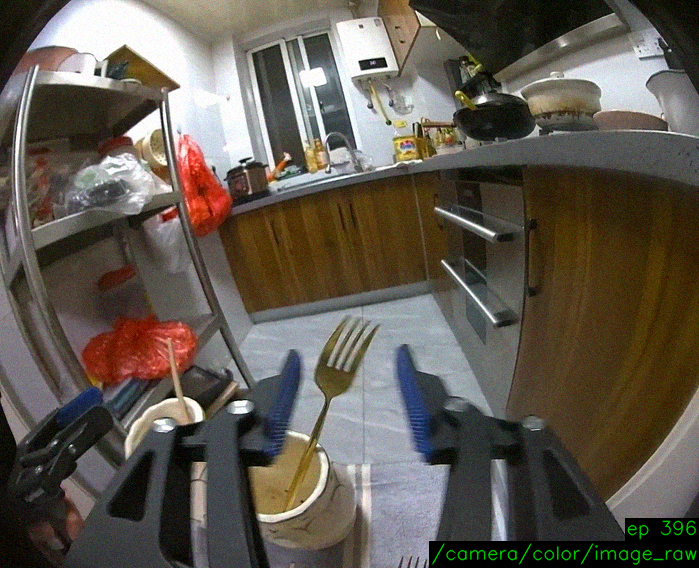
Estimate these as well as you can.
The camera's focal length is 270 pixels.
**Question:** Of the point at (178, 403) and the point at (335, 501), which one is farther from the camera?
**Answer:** the point at (178, 403)

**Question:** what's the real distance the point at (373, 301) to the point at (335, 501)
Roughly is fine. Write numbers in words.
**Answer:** sixty-one inches

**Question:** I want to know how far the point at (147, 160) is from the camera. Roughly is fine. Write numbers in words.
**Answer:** thirty-four inches

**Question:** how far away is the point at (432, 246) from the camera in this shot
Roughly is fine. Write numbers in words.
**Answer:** fifty-three inches

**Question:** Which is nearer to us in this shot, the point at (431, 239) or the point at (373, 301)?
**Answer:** the point at (431, 239)

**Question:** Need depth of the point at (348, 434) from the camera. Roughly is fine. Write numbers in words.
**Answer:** thirty-three inches

